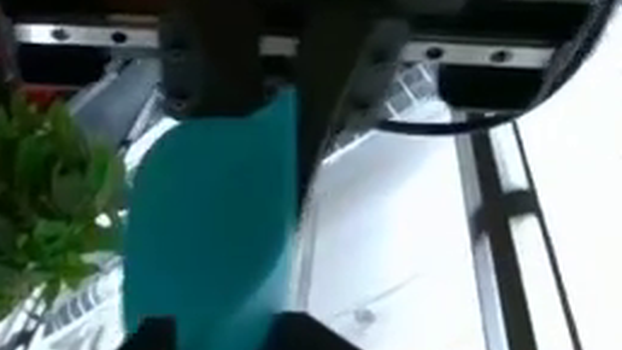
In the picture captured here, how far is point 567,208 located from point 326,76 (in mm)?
3134

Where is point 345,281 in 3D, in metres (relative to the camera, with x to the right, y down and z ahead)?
(0.153, 0.524, 3.923)

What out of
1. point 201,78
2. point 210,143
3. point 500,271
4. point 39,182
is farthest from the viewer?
point 500,271

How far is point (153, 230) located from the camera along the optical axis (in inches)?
4.03

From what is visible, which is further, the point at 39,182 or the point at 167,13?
the point at 39,182

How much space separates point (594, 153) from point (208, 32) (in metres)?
3.268

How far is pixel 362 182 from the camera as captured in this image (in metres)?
4.351

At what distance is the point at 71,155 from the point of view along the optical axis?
59.8cm

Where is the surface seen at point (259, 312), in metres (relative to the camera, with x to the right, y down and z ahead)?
(-0.007, 0.017, 0.098)

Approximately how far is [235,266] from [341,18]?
145mm

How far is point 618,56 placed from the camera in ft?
11.559

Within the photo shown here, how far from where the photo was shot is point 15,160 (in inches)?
23.14

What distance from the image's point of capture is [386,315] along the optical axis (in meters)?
3.533

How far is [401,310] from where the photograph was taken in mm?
3482

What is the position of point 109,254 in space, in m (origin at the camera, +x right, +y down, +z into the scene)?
(-0.170, 0.067, 0.639)

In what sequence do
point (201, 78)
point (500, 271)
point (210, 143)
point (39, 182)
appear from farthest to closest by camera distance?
point (500, 271), point (39, 182), point (201, 78), point (210, 143)

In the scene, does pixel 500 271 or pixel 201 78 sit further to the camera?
pixel 500 271

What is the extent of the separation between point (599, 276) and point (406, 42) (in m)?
2.876

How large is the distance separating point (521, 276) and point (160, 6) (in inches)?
74.81

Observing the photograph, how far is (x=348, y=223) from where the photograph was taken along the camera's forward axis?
421.3cm

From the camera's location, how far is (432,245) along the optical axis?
3.631 m

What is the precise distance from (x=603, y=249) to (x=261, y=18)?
294.8cm
